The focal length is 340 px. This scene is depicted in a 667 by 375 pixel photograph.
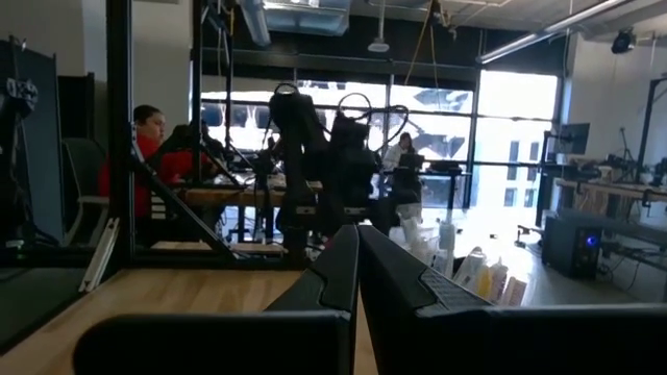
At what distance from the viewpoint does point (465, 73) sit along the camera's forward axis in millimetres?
4554

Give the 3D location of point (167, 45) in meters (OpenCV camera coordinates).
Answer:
(-1.721, -1.448, 3.526)

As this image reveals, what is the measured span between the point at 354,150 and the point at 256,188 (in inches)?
50.90

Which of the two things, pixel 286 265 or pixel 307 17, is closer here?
pixel 286 265

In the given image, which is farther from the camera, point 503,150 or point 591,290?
point 503,150

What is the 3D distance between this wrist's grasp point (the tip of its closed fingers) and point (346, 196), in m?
0.392

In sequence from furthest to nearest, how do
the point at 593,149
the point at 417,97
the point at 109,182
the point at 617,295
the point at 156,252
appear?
the point at 417,97 → the point at 593,149 → the point at 617,295 → the point at 156,252 → the point at 109,182

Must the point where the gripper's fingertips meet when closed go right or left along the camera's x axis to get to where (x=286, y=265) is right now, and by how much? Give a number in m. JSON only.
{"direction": "left", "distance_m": 0.108}

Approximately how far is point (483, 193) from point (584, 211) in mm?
1531

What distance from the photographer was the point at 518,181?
15.344 ft

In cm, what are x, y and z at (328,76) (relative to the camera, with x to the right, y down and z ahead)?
(-3.7, -137.4, 435.5)

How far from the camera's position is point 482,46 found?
452.1 cm

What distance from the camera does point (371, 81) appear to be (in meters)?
4.430

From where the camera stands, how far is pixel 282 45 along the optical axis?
4.251 m

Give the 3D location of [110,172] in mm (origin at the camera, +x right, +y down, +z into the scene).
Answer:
(-437, -22, 666)

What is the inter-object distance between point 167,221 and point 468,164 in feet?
13.228

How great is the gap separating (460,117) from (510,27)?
1317mm

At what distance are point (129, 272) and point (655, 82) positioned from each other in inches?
174.76

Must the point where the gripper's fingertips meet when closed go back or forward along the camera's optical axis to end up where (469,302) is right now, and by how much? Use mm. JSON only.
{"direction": "back", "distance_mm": 49}

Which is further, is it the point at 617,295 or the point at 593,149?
the point at 593,149

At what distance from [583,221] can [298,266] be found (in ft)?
10.210

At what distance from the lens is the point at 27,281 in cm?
61.1

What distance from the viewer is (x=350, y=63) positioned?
14.388ft

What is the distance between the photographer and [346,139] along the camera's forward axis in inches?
20.86

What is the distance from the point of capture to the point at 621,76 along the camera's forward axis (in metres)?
4.192

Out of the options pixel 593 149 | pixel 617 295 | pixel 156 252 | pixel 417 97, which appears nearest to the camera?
pixel 156 252

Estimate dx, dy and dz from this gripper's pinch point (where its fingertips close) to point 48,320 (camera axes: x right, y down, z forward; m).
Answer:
(-0.425, 0.182, 0.383)
